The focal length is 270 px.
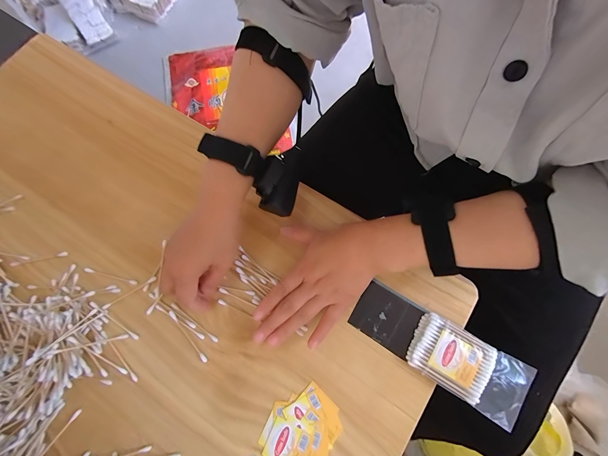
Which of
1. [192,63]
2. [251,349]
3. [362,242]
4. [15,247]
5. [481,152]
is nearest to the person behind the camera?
[481,152]

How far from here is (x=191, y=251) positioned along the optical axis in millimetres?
263

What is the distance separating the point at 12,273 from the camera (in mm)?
351

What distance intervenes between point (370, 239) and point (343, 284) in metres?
0.056

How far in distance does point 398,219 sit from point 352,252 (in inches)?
2.16

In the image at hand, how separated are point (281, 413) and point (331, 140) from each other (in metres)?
0.363

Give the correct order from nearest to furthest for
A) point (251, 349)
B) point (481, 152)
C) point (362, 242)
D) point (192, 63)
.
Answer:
point (481, 152), point (362, 242), point (251, 349), point (192, 63)

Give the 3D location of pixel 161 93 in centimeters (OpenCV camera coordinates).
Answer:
(-55.2, -52.2, 106.7)

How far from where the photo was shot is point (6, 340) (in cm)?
31.9

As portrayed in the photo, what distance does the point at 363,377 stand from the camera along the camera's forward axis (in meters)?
0.297

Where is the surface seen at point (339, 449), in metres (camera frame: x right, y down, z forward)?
(0.036, 0.227, 0.282)

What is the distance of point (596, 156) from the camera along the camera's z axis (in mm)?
163

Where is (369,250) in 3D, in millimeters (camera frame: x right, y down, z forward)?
(65, 22, 272)

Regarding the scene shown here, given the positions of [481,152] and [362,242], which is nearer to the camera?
[481,152]

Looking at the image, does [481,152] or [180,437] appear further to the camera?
[180,437]

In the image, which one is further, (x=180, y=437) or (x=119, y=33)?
(x=119, y=33)

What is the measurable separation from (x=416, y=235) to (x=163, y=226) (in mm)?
320

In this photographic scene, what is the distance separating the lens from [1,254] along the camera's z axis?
353mm

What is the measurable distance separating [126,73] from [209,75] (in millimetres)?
305

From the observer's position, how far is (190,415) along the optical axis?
0.298 metres

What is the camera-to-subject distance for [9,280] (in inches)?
13.65

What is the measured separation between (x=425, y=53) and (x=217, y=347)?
334 millimetres

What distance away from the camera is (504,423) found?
0.272m
